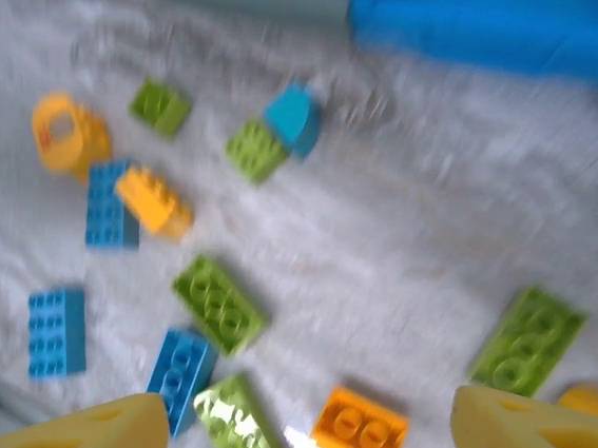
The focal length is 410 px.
Left/right direction to push the blue brick near (57, 310) to the orange brick near (360, 434): right.
the on-screen vertical direction for getting the lime green brick near (247, 445) to the blue brick near (57, 310) is up
As seen in the photo, from the gripper the lime green brick near (247, 445) is off to the left.
